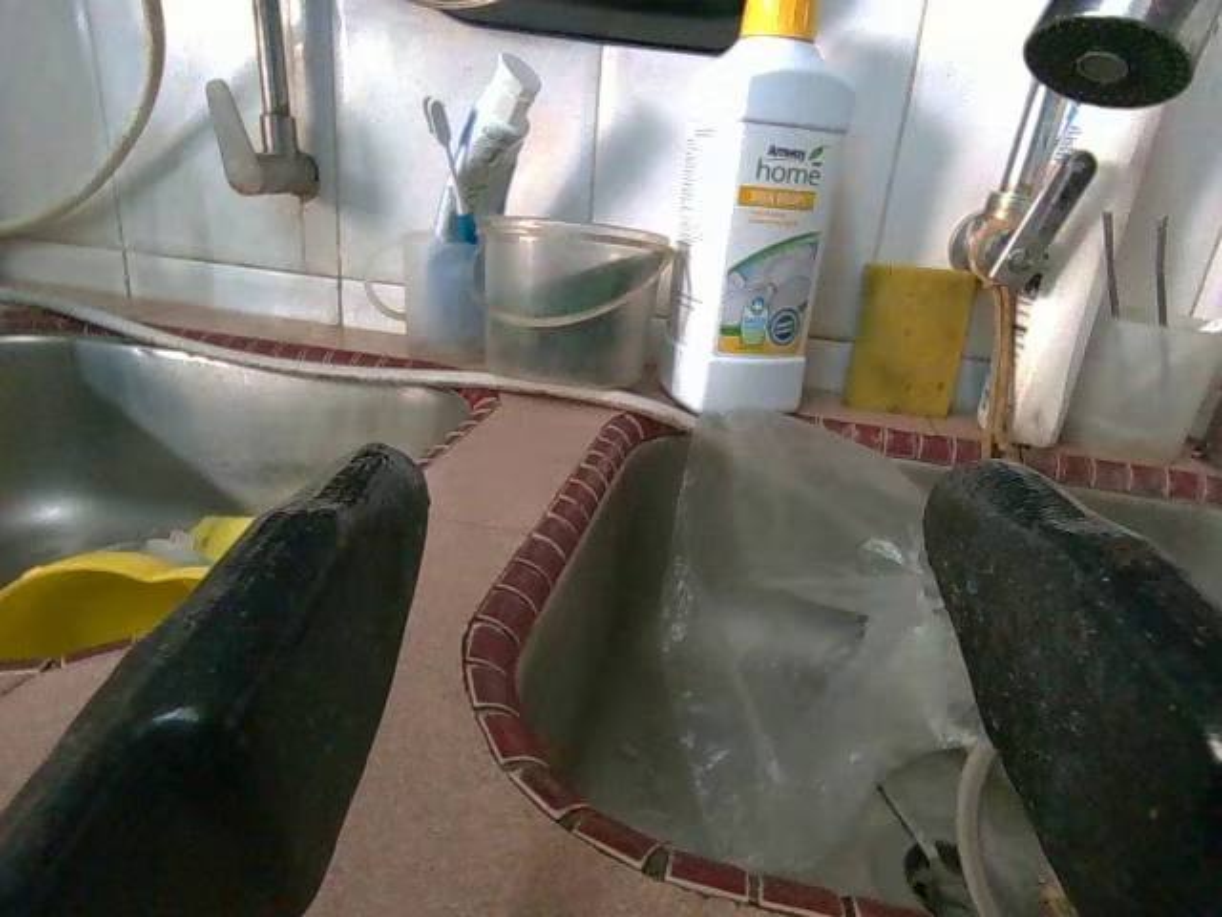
> To get to the yellow sponge, does the white soap bottle need to travel up or down in the frame?
down
> In terms of width, is the yellow sponge larger than 39 mm? (Y/N)
Y
> Should the yellow sponge be moved right or left so that it lands in the horizontal middle of the photo?
left
